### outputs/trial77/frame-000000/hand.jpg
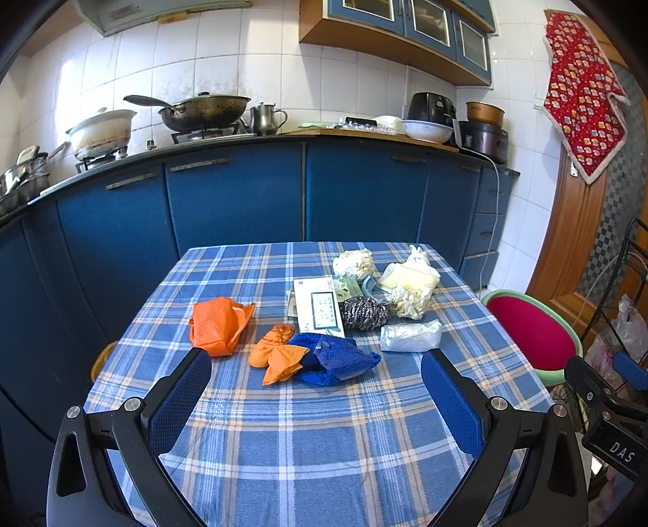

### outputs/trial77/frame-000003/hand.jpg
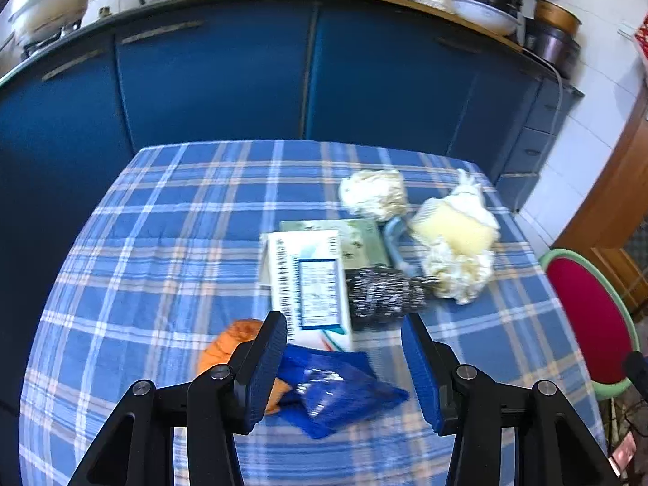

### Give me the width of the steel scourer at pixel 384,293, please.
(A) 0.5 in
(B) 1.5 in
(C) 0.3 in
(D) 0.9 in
B

